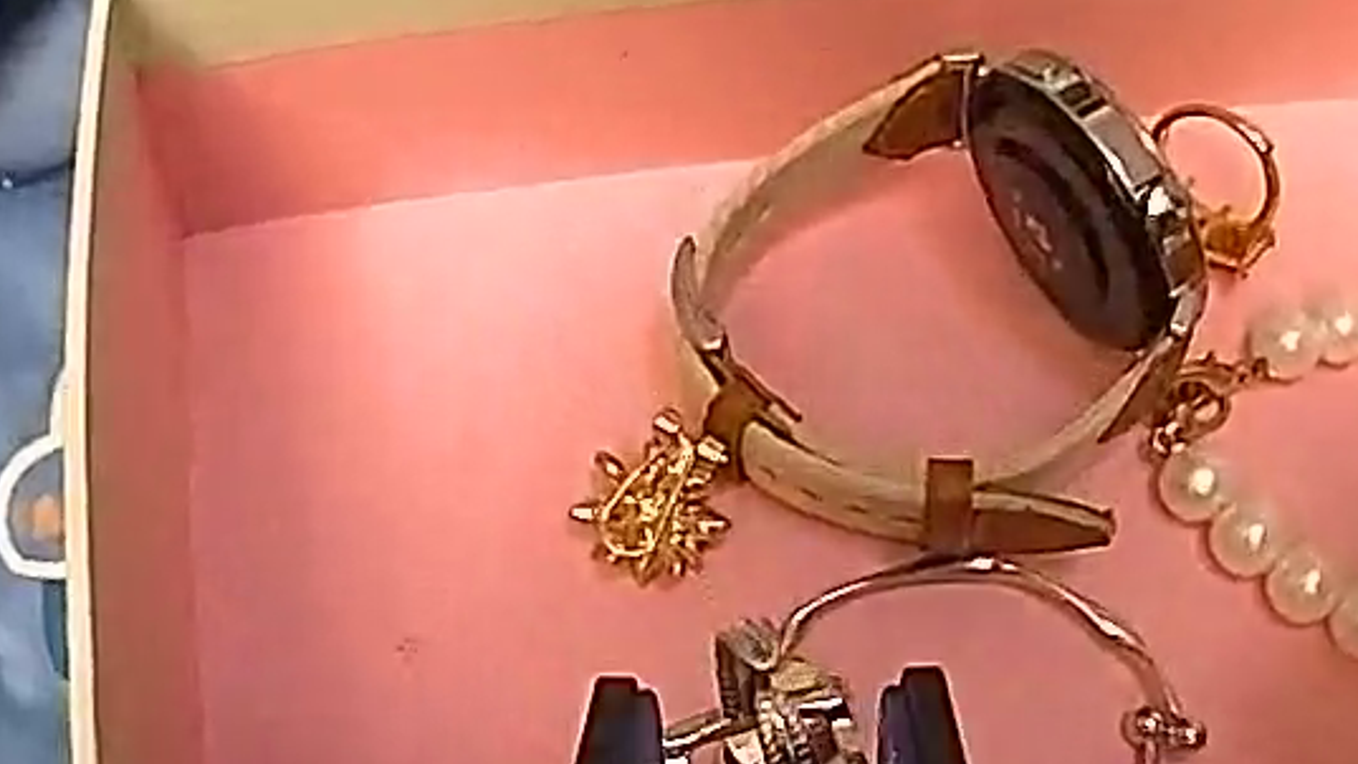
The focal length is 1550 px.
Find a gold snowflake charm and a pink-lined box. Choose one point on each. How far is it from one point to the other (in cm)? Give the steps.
Gold snowflake charm: at (648, 527), depth ≈ 17.9 cm
Pink-lined box: at (395, 196), depth ≈ 20.5 cm
Difference across the image ≈ 5.5 cm
Depth difference = 20.5 - 17.9 = 2.6 cm
Distance = sqrt(difference across the image^2 + depth difference^2) = sqrt(5.5^2 + 2.6^2) = 6.1 cm
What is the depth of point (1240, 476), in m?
0.20
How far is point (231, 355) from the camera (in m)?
0.19
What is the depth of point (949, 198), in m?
0.22
